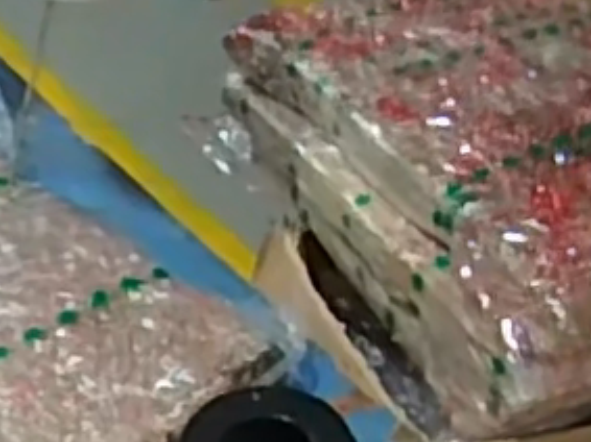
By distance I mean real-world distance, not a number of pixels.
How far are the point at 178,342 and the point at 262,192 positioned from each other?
1.263 ft

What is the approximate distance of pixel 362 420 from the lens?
3.023 ft

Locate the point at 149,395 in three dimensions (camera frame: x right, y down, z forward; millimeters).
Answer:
(-106, 127, 864)

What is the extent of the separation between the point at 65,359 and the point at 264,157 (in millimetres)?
392

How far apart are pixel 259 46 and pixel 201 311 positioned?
0.368m

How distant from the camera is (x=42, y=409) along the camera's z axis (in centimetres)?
85.6

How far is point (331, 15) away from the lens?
1.237 metres

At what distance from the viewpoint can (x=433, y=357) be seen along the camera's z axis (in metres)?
1.009

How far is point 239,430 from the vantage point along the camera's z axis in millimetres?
792

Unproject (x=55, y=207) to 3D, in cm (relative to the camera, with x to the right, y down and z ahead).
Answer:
(-21.4, -1.1, 108.5)

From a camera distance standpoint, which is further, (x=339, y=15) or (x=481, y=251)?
(x=339, y=15)

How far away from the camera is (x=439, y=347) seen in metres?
0.991

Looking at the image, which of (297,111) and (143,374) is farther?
(297,111)

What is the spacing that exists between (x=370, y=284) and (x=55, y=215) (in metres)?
0.292

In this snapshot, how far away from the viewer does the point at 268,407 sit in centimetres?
80.3

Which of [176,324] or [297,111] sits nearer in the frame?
[176,324]

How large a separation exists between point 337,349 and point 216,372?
0.183 m

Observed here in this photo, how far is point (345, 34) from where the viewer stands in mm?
1208

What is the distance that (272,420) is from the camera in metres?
0.798

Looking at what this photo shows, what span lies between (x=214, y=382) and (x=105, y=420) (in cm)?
8.5

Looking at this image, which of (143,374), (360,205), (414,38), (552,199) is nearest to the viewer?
(143,374)

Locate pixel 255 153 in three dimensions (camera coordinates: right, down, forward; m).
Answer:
(-0.040, -0.071, 1.245)

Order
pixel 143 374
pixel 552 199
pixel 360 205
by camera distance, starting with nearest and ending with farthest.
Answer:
pixel 143 374 < pixel 552 199 < pixel 360 205
